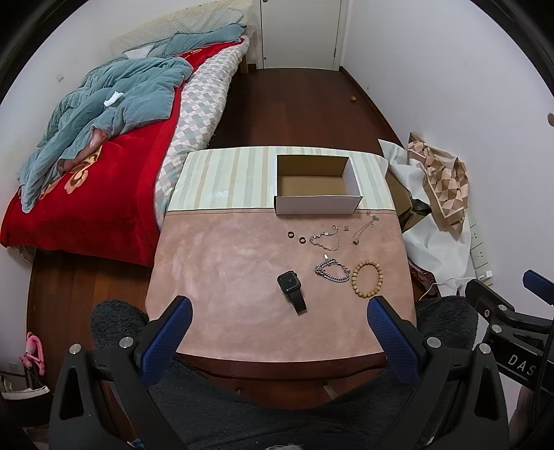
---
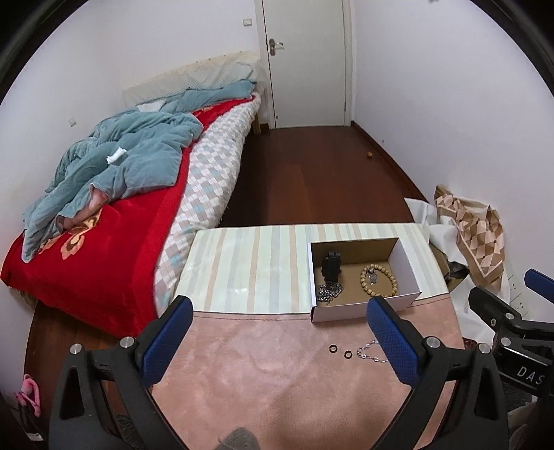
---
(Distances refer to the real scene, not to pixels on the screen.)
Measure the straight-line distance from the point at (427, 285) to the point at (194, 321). Roughly 46.0 centimeters.
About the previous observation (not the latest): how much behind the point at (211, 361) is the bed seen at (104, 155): Roughly 17.7 centimeters.
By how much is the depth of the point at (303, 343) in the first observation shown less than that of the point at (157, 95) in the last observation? 124.1 centimeters.
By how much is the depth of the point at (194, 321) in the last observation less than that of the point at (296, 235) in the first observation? 10.0 centimeters.
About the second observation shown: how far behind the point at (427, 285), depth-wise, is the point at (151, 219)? Roughly 10.8 centimeters.
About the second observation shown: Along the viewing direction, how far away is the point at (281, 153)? Roughly 168.6 centimeters.
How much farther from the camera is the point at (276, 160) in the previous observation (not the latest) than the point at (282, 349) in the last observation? 14.0 centimeters.
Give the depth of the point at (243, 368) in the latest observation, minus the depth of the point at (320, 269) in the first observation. -12.3 centimeters.
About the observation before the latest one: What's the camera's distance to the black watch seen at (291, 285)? Roughly 35.2 centimeters.
